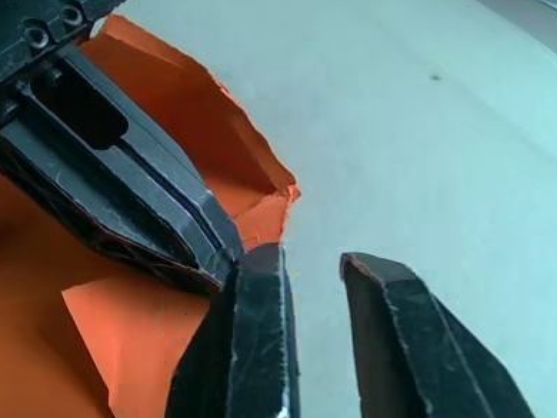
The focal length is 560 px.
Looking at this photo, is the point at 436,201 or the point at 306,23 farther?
the point at 306,23

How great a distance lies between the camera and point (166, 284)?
153 mm

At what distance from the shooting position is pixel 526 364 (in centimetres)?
15.4

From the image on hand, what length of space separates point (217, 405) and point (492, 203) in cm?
15.0

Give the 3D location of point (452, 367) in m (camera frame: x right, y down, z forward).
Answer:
(0.021, 0.019, 0.067)

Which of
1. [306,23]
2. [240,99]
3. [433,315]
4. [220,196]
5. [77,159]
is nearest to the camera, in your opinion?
[433,315]

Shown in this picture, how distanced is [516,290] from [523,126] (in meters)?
0.07

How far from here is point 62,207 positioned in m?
0.14

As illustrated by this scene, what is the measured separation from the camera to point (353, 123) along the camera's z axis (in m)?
0.20

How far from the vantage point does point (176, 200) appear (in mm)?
141

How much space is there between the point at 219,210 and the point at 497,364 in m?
0.09

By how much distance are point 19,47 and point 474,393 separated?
0.11 metres

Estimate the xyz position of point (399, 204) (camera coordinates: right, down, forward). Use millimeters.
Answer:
(39, -1, 182)

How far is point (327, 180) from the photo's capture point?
185 millimetres

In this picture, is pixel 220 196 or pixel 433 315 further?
pixel 220 196

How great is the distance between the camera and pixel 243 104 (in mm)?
200

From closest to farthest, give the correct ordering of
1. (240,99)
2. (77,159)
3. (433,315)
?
(433,315), (77,159), (240,99)

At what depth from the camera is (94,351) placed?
13.9 cm

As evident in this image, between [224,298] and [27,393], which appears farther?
[27,393]

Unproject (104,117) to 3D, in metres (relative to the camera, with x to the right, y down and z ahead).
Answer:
(-0.045, -0.024, 0.143)

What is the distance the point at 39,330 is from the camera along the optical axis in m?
0.14

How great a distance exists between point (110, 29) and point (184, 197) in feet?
0.19

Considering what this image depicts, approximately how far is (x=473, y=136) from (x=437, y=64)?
0.131 ft
